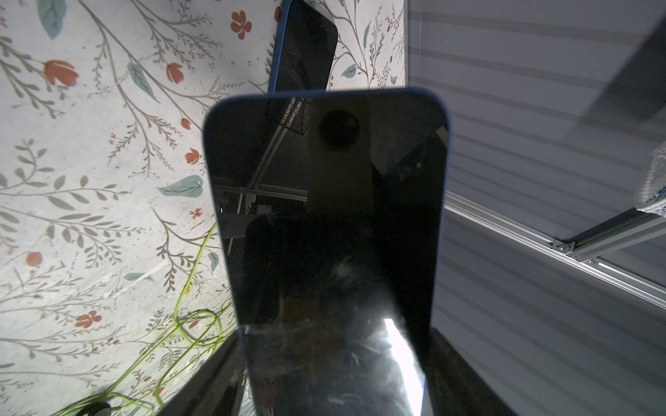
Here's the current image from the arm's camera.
1. When you look at this picture and think about how far things are from the camera, which would you say is nearer, the spot at pixel (x=498, y=360) or the spot at pixel (x=587, y=152)?
A: the spot at pixel (x=587, y=152)
B: the spot at pixel (x=498, y=360)
A
2. Next, the distance between the spot at pixel (x=575, y=358) and the spot at pixel (x=535, y=87).
A: 101cm
B: 58cm
C: 33cm
B
3. Relative to the camera, is the spot at pixel (x=481, y=327) farther off than the spot at pixel (x=535, y=87)?
A: No
B: Yes
B
4. Tell me the distance from the viewpoint to the spot at pixel (x=549, y=332).
A: 123cm
B: 56cm
B
5. Give the depth of the spot at pixel (x=167, y=273) relative to the camera.
A: 21cm
B: 44cm
C: 93cm
D: 10cm
A
6. How far away does the spot at pixel (x=575, y=358) sit from the point where this was shot?
A: 30cm
B: 53cm
C: 17cm
B
7. how far away is the spot at pixel (x=587, y=152) from the spot at pixel (x=549, y=332)
A: 42cm
B: 67cm
A
